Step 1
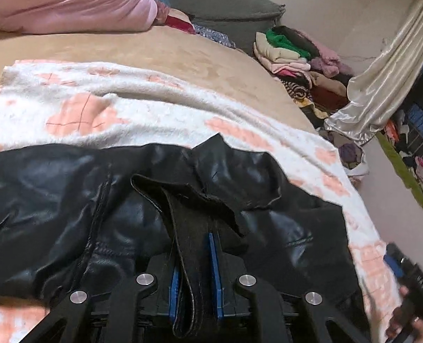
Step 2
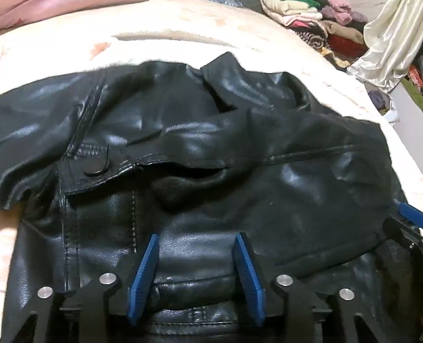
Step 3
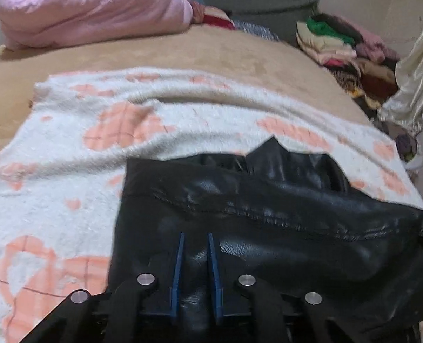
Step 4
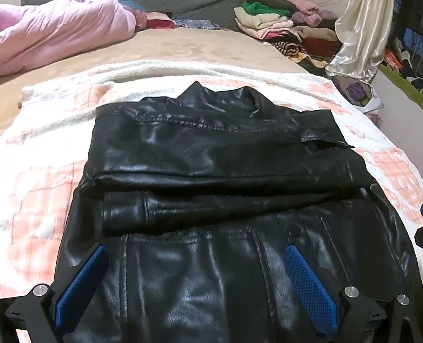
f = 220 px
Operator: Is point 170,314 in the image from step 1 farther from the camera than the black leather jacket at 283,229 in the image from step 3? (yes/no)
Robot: no
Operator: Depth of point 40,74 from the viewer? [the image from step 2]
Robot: approx. 0.21 m
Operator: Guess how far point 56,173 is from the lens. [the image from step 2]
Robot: approx. 0.12 m
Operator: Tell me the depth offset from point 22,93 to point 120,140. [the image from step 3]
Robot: approx. -0.06 m
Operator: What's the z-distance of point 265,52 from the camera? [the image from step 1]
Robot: approx. 1.53 m
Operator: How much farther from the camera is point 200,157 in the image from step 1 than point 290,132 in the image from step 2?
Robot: 0.11 m
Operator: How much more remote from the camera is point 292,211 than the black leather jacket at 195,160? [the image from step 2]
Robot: approx. 0.03 m
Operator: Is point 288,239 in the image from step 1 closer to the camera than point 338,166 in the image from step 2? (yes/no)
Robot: no
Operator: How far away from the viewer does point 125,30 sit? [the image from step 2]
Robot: approx. 0.31 m
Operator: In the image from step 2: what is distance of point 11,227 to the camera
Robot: approx. 0.10 m
